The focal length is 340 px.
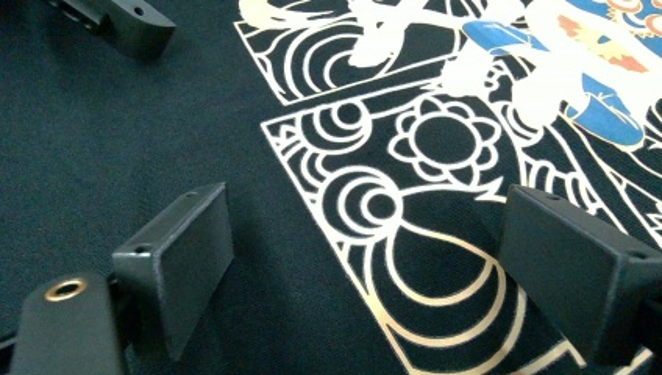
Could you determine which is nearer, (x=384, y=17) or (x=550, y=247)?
(x=550, y=247)

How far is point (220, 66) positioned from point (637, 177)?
0.499 feet

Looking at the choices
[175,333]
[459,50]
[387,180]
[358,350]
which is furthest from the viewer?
[459,50]

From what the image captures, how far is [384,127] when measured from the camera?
120mm

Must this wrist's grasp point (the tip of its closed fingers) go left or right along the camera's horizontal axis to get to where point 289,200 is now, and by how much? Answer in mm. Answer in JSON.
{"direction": "left", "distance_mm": 22}

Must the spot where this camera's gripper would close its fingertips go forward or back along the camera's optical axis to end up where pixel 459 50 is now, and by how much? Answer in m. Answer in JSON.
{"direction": "forward", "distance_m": 0.025}

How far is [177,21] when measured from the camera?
0.147m

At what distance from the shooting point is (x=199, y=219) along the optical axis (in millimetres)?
73

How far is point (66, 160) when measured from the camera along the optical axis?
11.3cm

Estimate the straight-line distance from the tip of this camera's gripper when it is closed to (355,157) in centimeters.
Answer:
1.7

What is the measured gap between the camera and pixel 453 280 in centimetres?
9.5

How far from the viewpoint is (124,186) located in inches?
4.06

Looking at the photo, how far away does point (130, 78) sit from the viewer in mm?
131

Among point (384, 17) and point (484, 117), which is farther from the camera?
point (384, 17)

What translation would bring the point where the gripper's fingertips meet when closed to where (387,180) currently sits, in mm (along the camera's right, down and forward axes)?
(10, -9, -3)

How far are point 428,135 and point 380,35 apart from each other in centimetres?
5.3

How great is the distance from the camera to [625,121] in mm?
121

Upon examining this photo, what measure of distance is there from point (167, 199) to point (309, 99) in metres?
0.060

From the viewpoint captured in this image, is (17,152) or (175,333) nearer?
(175,333)

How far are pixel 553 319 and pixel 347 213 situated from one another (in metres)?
0.057

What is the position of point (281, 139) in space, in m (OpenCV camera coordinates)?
(-0.017, -0.016, 0.117)

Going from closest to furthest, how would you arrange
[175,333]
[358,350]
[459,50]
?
1. [175,333]
2. [358,350]
3. [459,50]

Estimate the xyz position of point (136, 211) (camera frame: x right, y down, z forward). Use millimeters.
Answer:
(-54, 7, 94)

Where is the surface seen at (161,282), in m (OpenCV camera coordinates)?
(-0.030, 0.017, 0.060)

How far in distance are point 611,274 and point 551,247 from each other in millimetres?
13

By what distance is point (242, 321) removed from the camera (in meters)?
0.090
